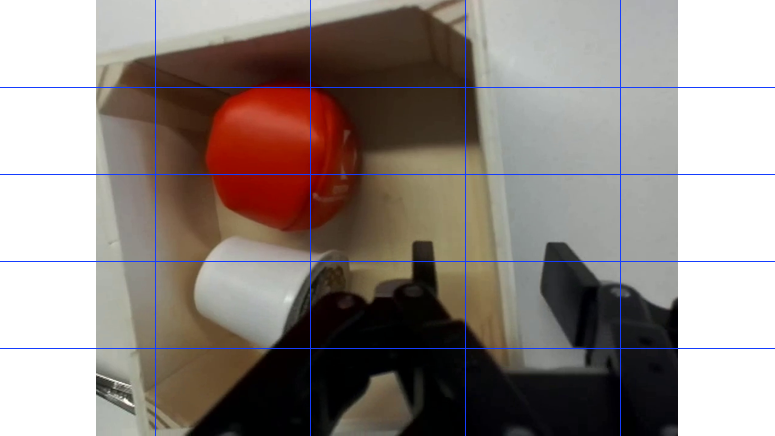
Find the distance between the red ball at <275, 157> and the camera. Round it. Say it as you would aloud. fifteen centimetres
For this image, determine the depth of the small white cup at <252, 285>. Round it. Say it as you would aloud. sixteen centimetres
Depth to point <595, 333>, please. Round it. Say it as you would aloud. twelve centimetres
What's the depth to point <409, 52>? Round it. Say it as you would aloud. seventeen centimetres
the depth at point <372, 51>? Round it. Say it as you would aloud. sixteen centimetres
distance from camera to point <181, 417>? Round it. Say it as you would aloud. sixteen centimetres
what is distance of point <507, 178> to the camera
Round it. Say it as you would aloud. eighteen centimetres
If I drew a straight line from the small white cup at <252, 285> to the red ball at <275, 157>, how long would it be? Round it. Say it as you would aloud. five centimetres
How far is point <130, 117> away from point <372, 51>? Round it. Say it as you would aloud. nine centimetres
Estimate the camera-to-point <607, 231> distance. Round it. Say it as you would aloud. eighteen centimetres
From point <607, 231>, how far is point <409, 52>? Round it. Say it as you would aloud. eleven centimetres
